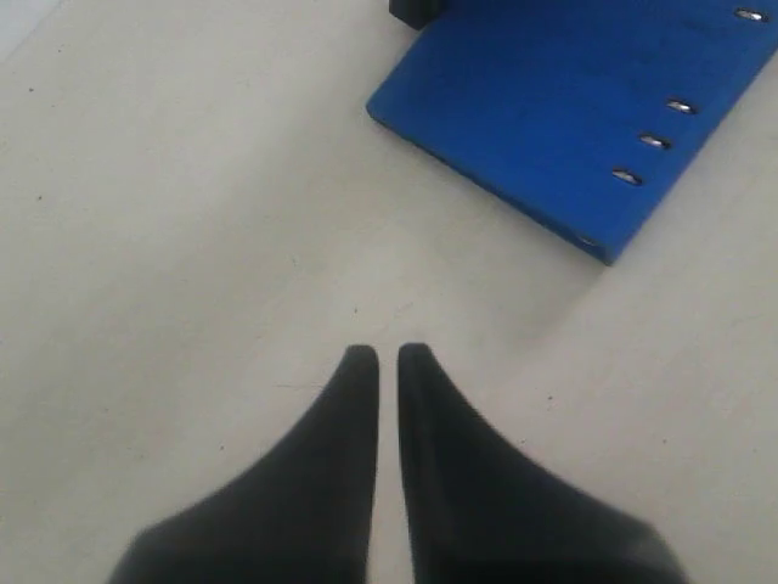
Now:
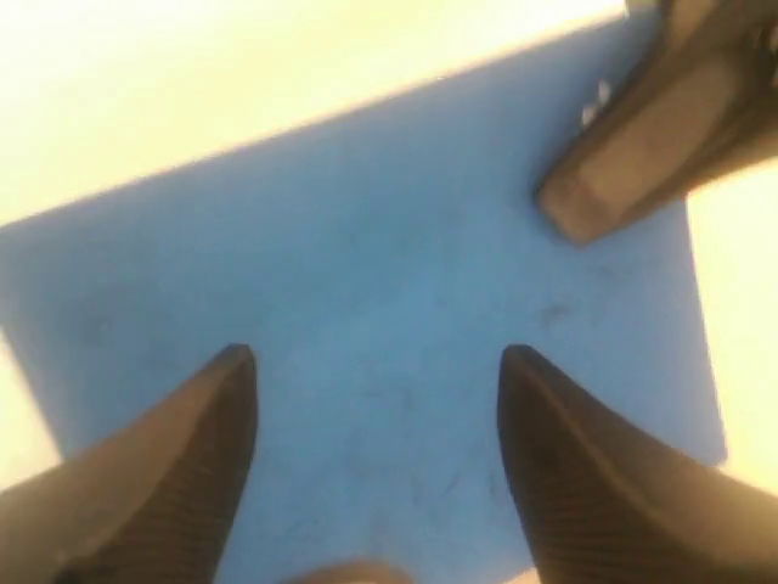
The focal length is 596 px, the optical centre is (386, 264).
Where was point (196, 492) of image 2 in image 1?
on the gripper
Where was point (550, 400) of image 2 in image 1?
on the gripper
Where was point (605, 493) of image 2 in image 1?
on the gripper
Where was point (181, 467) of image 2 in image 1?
on the gripper
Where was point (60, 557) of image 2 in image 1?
on the gripper
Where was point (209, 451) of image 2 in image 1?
on the gripper
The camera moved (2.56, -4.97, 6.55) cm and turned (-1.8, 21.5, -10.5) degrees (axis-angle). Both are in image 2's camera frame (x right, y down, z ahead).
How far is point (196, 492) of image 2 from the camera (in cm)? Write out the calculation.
Same point in image 1: it moves with the camera, so can't triangulate
Estimated depth ≈ 8.6 cm
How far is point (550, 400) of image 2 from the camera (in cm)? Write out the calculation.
Same point in image 1: it moves with the camera, so can't triangulate
Estimated depth ≈ 9.7 cm
